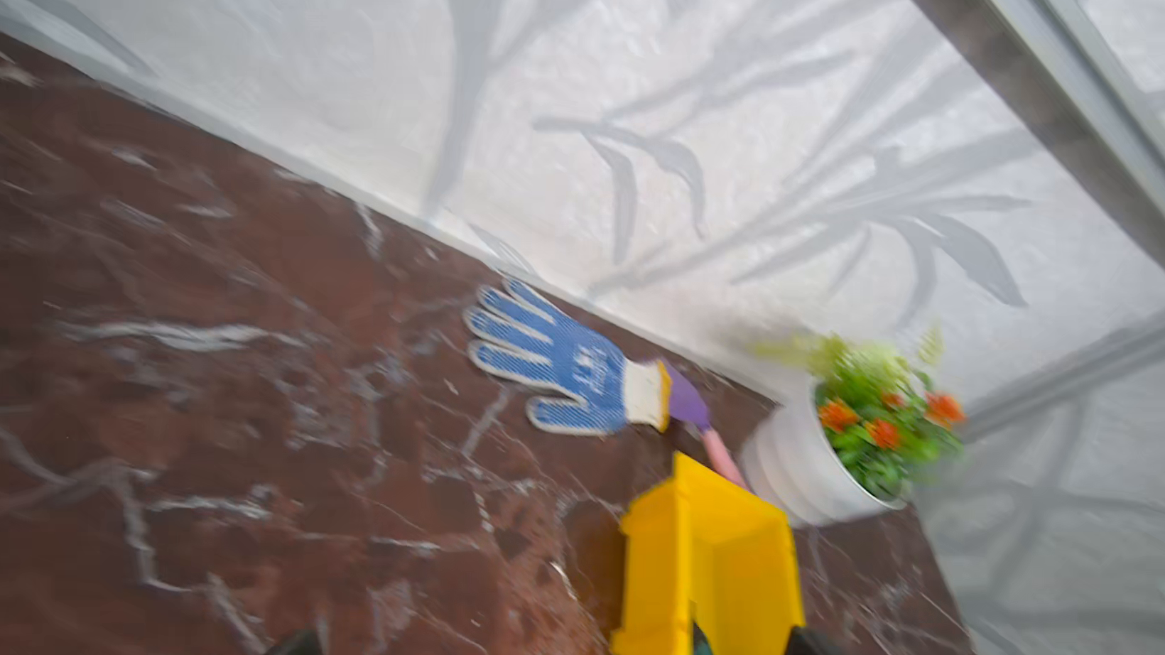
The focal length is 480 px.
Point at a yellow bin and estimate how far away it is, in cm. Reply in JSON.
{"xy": [708, 539], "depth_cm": 42.9}
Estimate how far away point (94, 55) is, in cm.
39.6
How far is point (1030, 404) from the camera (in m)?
0.68
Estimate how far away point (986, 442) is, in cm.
71.7
